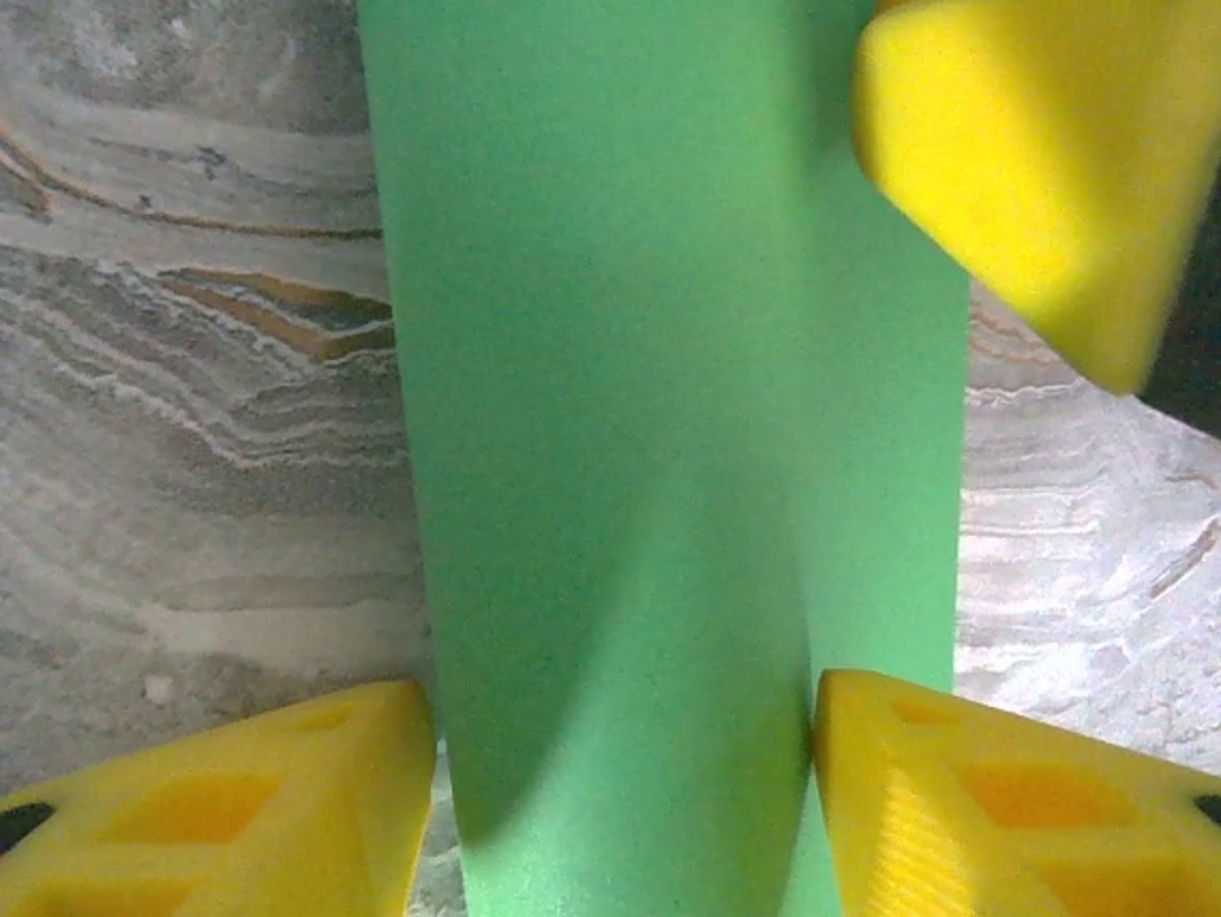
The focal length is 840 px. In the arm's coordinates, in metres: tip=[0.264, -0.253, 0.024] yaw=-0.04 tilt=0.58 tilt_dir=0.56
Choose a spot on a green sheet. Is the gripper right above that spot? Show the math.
Green sheet: pixel (684, 348)
Where the gripper would land: (613, 720)
Gap right in the image ≈ -0.002 m
Gap up in the image ≈ 0.042 m
Image right, in the arm's axes = (cos(yaw), sin(yaw)) = (cos(-0.04), sin(-0.04)) = (0.999, -0.040)
Image up, in the arm's axes = (-sin(yaw), cos(yaw)) = (0.040, 0.999)
Move = gap right × image right + gap up × image up = -0.002 × (0.999, -0.040) + 0.042 × (0.040, 0.999) = (0.000, 0.042) m
New position = tip + move = (0.264, -0.253) + (0.000, 0.042) = (0.264, -0.211) m
Length of the move = √(0.000² + 0.042²) = 0.042 m
Lined up (within 0.02 m)? 0.042 ≥ 0.02, so no
